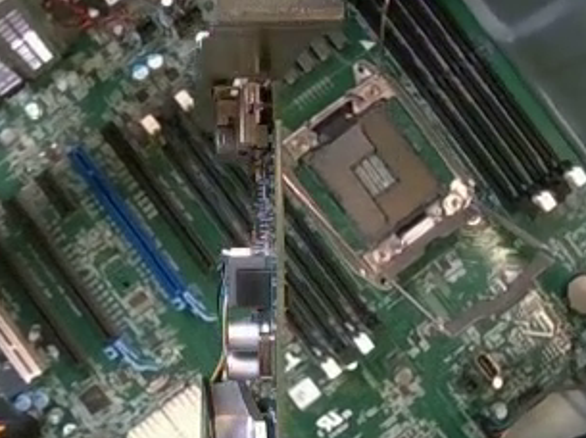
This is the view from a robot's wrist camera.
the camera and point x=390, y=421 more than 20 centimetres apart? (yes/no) yes
